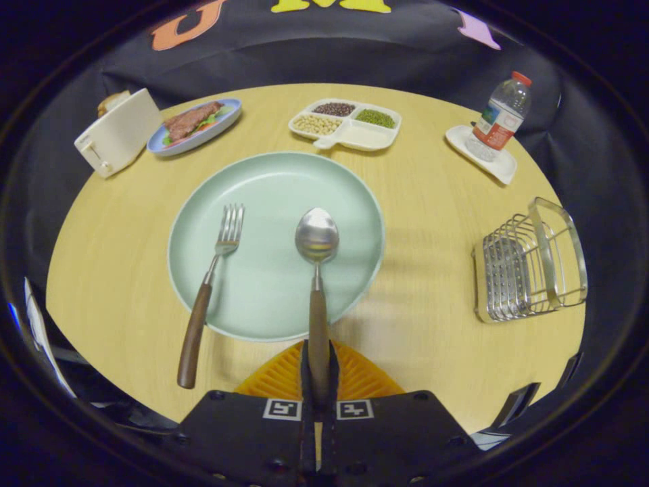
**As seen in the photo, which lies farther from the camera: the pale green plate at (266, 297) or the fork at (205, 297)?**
the pale green plate

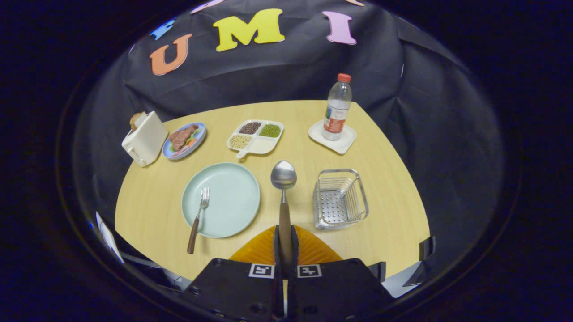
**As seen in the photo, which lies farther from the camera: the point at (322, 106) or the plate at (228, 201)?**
the point at (322, 106)

